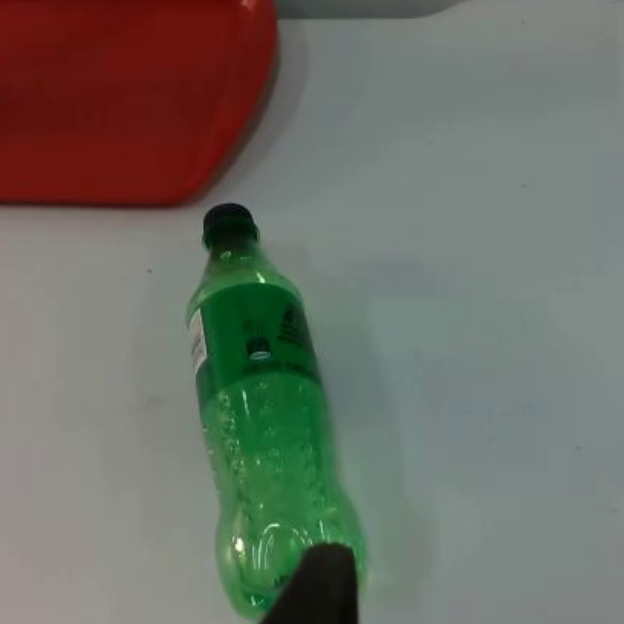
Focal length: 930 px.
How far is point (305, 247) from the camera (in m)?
0.567
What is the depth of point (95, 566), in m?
0.436
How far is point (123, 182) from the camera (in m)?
0.610
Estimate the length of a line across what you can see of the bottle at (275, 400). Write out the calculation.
Physical size: about 5.6 cm
Endpoints: (202, 419), (322, 389)
Size in pixels = sqrt((322 - 202)^2 + (419 - 389)^2) = 124 px
